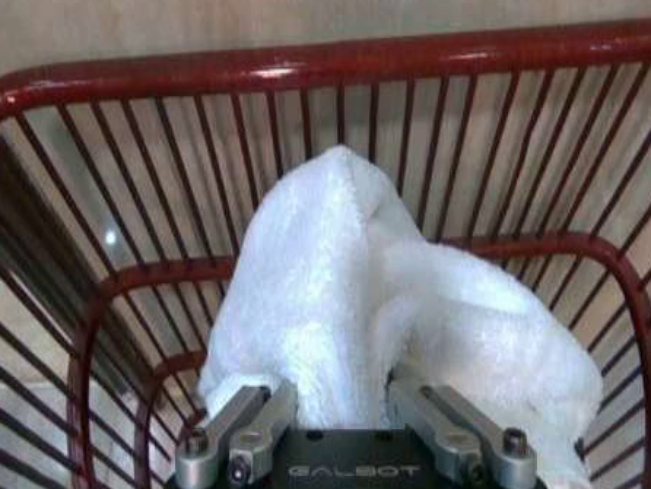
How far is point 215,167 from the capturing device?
280 mm

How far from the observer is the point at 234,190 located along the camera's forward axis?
299mm

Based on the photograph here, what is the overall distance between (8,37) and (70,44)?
0.031 metres

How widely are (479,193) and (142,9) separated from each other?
0.210 metres

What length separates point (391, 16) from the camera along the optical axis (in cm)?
22.9

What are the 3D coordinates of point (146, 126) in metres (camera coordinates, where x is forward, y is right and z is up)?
(0.261, -0.101, 0.050)

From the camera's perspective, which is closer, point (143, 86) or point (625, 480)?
point (143, 86)

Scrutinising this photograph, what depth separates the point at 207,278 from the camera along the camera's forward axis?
1.138 feet

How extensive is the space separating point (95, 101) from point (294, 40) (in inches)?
4.10

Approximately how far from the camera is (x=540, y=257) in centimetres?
34.3

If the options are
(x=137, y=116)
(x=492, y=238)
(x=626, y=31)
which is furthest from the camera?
(x=492, y=238)

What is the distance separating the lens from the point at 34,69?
9.32 inches

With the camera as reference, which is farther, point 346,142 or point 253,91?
point 346,142

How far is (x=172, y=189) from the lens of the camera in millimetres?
296

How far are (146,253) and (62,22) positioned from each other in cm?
14.3

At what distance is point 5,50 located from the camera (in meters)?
0.236

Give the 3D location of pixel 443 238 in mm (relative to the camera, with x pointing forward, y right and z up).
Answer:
(335, 83, 3)
